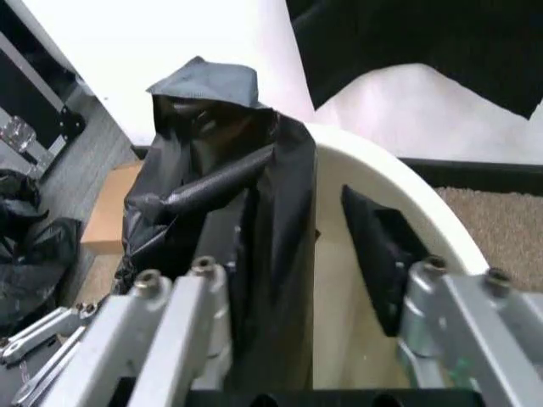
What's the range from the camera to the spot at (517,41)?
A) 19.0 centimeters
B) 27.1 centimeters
B

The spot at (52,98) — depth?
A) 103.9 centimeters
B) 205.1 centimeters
A

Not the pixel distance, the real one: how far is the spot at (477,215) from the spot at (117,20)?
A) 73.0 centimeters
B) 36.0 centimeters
A

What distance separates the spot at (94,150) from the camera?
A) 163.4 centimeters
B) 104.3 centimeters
B

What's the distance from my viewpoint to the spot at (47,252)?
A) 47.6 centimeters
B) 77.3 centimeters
B

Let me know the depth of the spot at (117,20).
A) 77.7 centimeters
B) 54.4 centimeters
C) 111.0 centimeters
B

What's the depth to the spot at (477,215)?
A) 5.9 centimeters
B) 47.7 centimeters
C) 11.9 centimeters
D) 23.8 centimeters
B

